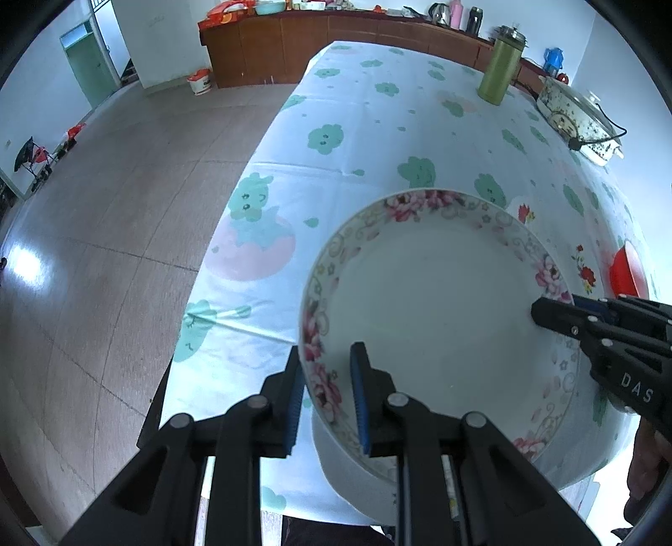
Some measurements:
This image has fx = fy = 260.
Query: Distance, the spot at pixel (325, 179) to the spot at pixel (466, 129) in centimetres? Tell me briefly.
Result: Best guess: 25.8cm.
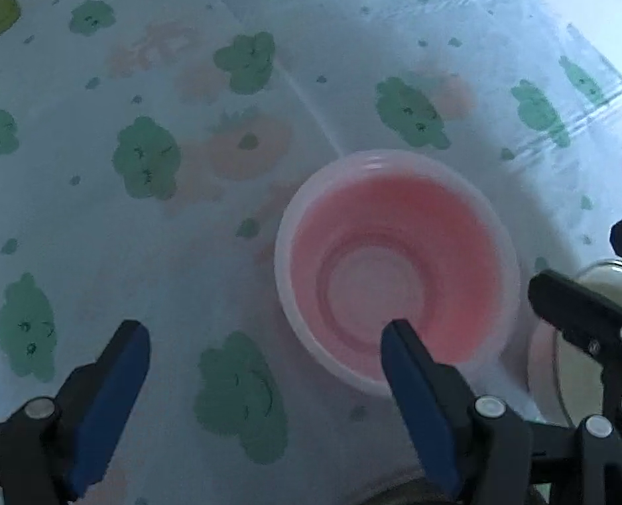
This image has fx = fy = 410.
Query: Distance, the spot at pixel (225, 471) to the spot at pixel (83, 362) in centimetres? Tell me briefly.
Result: Best guess: 9.8cm.
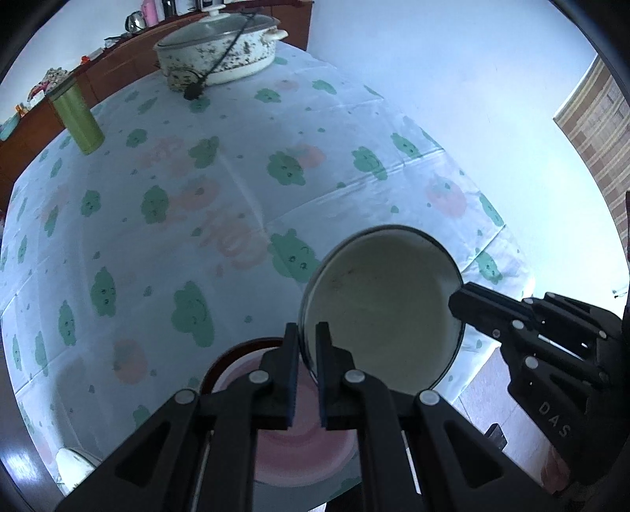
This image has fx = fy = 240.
Query: Distance, the spot at pixel (159, 249) to the spot at pixel (167, 202) in centimetres? Tell me briefly.
Result: Best guess: 6.7cm.
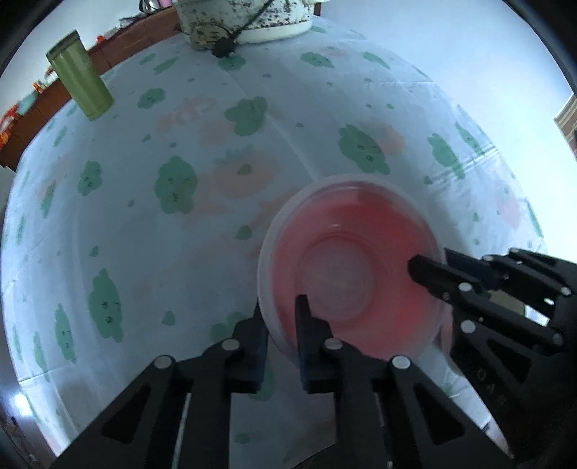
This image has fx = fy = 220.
Query: Distance, the spot at pixel (161, 259) to the spot at pixel (400, 110) in centimetres? Tell me briefly.
Result: Best guess: 32.4cm.
